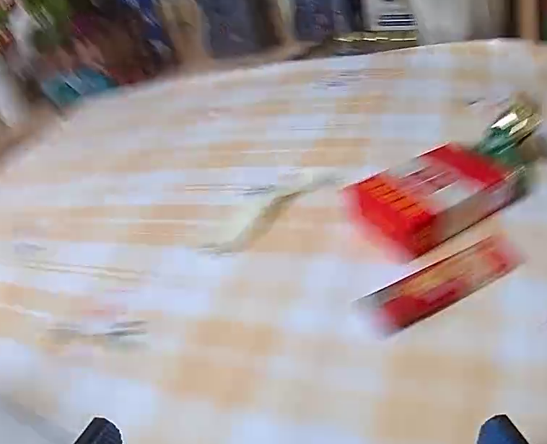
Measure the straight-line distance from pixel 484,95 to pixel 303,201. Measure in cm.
24.5 cm
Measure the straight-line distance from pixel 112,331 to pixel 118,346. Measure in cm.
1.5 cm
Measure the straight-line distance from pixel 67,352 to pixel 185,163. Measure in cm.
21.8 cm
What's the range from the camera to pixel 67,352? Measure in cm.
24.2 cm
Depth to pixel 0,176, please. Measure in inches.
23.5 in
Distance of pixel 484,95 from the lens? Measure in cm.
40.5 cm
